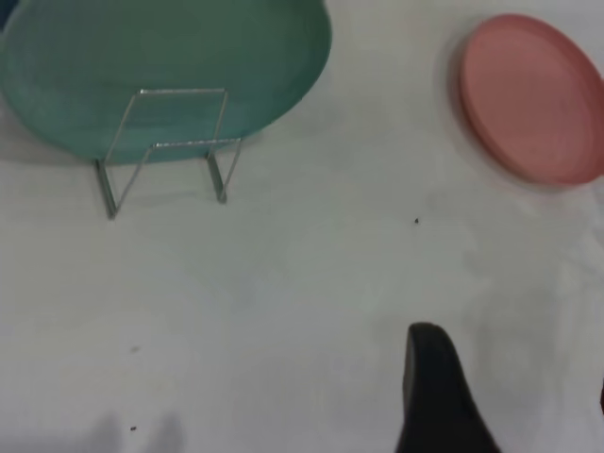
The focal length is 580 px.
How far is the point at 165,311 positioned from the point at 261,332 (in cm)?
7.2

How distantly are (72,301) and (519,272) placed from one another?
0.389 m

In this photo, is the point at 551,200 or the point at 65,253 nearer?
the point at 65,253

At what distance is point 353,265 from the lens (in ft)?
1.581

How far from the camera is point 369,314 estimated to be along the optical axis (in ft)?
1.549

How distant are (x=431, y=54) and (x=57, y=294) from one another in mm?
425

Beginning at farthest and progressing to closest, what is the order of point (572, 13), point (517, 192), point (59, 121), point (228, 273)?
point (572, 13) → point (517, 192) → point (228, 273) → point (59, 121)

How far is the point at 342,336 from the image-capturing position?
1.498ft

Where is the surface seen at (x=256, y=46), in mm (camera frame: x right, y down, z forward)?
(-34, -122, 379)

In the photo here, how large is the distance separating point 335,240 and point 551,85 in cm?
34.0

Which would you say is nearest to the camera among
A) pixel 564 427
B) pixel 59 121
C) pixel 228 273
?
pixel 59 121

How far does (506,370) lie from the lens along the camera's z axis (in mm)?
503

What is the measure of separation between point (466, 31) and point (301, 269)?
1.133 feet

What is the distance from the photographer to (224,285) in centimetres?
43.4

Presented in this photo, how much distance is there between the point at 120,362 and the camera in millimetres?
388

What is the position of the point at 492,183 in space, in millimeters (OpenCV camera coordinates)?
(180, -49, 570)

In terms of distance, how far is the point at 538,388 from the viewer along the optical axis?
1.673ft

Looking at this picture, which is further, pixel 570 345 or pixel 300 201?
pixel 570 345

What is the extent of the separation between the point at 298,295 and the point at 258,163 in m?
0.115

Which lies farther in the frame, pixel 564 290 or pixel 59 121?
pixel 564 290

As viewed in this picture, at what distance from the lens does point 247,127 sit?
445 mm

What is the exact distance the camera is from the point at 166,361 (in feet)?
1.312

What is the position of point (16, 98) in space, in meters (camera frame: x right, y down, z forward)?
(-0.170, -0.079, 0.340)
